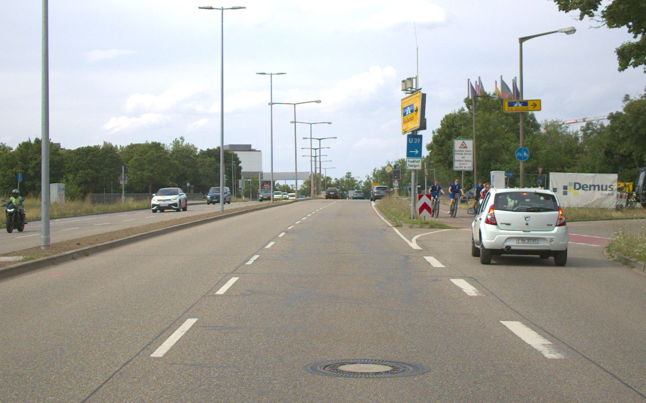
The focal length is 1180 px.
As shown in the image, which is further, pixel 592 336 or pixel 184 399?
pixel 592 336

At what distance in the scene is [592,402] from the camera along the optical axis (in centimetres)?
842

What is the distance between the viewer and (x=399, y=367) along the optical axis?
10.1 meters

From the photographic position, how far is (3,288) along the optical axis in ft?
57.3

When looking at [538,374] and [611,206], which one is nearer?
[538,374]

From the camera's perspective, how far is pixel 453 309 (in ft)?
49.3

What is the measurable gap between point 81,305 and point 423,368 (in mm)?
6544

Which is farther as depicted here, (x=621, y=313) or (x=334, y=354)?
(x=621, y=313)

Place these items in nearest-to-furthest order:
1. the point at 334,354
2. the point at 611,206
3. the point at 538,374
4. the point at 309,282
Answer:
the point at 538,374 < the point at 334,354 < the point at 309,282 < the point at 611,206

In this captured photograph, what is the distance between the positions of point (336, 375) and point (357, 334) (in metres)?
2.62

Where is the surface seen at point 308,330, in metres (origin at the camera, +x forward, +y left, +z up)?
(12.60, 0.16, -1.37)

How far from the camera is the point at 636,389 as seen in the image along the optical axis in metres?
9.04

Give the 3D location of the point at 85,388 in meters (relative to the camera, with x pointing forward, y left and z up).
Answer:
(8.95, 1.80, -1.40)

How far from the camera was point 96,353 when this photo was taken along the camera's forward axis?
10820 mm

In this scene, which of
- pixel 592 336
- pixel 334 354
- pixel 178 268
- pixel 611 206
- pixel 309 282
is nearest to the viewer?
pixel 334 354

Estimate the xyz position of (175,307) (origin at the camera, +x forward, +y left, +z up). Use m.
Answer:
(14.88, 1.86, -1.33)

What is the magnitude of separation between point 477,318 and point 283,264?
9.65m

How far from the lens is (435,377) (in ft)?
31.1

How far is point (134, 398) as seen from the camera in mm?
8529

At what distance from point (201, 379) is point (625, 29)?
73.6 ft

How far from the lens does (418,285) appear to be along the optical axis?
18.5 m

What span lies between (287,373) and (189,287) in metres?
8.36

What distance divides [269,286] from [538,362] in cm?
830
